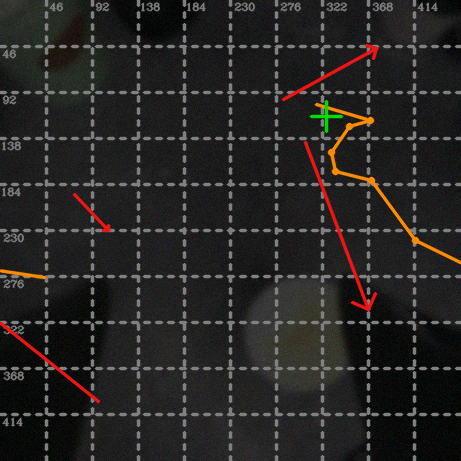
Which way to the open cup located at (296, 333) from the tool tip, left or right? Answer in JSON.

{"result": "right"}

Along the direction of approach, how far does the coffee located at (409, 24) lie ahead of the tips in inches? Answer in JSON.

{"result_in": 12.5}

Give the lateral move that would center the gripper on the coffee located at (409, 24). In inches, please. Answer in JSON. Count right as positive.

{"right_in": 7.0}

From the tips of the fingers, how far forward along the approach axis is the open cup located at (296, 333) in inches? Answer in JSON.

{"result_in": 3.6}

